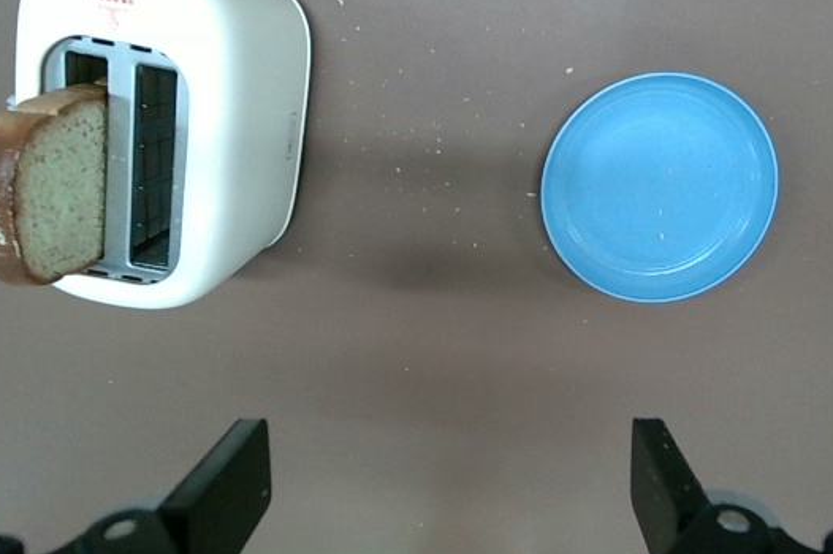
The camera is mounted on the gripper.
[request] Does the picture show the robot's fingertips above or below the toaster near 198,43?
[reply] Below
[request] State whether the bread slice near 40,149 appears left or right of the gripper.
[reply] Left
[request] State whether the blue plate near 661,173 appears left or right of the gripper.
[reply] Right
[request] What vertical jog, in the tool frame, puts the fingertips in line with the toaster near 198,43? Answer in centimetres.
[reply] 14 centimetres up
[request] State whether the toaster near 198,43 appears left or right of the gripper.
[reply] Left
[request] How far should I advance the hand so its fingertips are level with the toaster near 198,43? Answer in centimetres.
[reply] 20 centimetres
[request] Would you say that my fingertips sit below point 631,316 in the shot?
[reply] Yes
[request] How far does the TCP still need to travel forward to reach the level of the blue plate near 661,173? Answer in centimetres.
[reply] 37 centimetres
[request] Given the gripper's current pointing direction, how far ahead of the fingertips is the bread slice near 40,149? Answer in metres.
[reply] 0.16 metres
